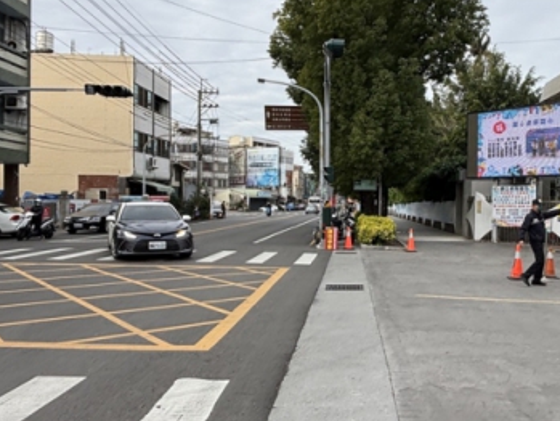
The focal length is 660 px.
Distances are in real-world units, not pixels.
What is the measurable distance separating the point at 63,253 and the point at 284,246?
22.9ft

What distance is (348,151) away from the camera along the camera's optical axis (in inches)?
1035

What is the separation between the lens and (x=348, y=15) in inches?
1028

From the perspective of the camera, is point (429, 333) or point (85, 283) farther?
point (85, 283)

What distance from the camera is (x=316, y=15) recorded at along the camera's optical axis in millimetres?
26749

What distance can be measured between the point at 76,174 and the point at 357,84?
31018 mm

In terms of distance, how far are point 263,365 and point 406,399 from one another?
163 centimetres

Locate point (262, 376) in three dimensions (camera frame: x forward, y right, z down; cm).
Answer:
(573, -15, 144)

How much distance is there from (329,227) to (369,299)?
1102cm

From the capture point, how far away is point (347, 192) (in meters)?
29.0

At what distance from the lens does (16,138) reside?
3567 centimetres

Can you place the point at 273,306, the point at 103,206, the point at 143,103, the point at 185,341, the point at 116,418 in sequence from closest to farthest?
the point at 116,418 → the point at 185,341 → the point at 273,306 → the point at 103,206 → the point at 143,103

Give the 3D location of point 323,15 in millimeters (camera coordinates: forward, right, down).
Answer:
(26285, 1756, -7792)

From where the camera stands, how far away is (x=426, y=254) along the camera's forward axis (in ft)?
61.6

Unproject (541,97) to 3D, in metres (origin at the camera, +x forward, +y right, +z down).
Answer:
(27.67, 11.19, -4.84)

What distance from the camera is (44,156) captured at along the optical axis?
51.4 metres

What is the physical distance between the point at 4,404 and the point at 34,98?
48157mm

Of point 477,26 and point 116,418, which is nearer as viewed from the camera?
point 116,418

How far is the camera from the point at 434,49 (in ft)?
94.8

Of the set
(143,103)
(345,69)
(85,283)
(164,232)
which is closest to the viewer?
(85,283)

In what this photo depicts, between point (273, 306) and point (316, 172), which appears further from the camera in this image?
point (316, 172)

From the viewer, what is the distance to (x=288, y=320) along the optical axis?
8.42 meters

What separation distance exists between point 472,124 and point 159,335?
20081 mm
